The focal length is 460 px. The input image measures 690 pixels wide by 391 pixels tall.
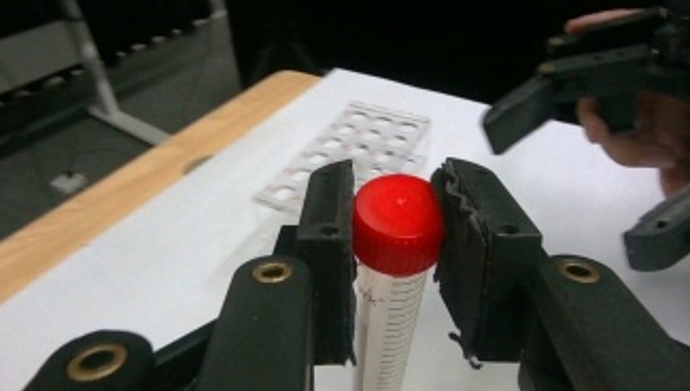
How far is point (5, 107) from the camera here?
1.885m

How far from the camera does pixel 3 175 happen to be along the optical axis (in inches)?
60.57

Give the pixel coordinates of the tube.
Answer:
[387,345]

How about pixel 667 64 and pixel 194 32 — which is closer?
pixel 667 64

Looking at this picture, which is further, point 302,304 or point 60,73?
point 60,73

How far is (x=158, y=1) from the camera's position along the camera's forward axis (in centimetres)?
227.7

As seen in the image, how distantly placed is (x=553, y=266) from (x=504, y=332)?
14 millimetres

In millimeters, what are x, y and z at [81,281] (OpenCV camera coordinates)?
(-208, 68, 369)

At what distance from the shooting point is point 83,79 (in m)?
2.060

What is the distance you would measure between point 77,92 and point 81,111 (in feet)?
0.591

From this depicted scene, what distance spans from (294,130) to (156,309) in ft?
0.850

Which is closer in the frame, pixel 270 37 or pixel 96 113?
pixel 270 37

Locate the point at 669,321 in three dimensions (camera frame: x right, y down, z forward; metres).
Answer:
(0.229, 0.089, 0.319)

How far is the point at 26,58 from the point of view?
1496mm

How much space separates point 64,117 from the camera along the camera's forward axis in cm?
181.3

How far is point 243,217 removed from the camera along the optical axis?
422 mm

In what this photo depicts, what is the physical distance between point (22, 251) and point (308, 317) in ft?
1.534

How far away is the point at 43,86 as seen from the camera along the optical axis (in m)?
2.001
